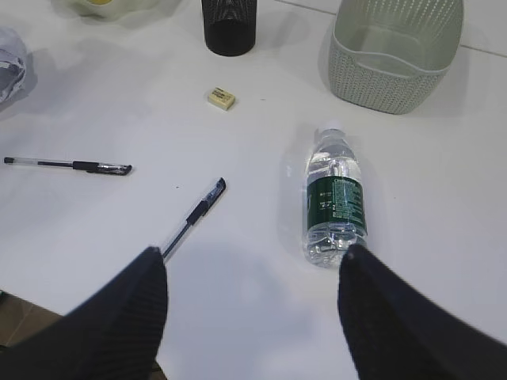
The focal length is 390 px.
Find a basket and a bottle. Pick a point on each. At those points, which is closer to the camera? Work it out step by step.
Basket: at (394, 47), depth ≈ 61.1 cm
Bottle: at (335, 207), depth ≈ 38.7 cm
Depths: 38.7 < 61.1
Answer: bottle
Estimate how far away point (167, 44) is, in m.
0.603
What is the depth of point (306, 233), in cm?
40.6
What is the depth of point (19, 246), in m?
0.419
